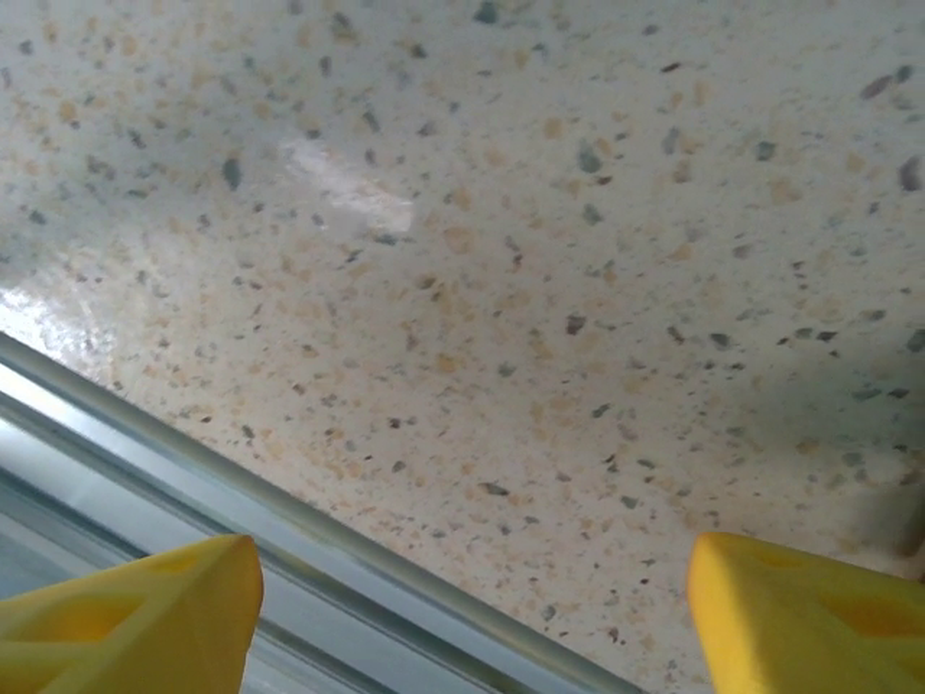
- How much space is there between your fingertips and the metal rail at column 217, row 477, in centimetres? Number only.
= 6.6
